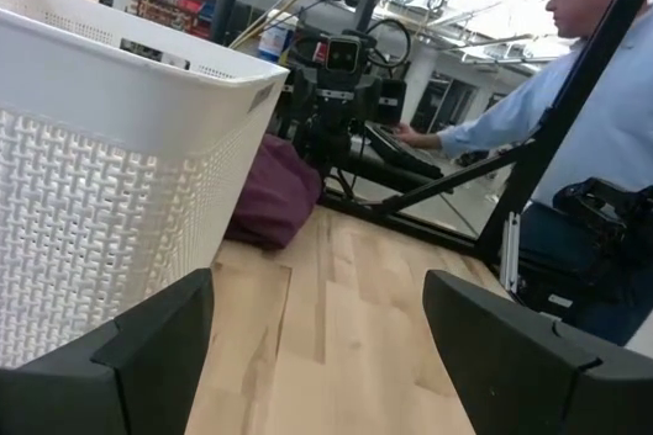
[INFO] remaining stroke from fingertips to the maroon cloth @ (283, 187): 42.8 cm.
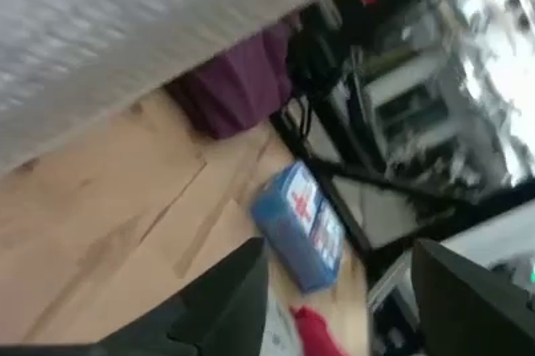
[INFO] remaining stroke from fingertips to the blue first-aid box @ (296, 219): 32.1 cm.
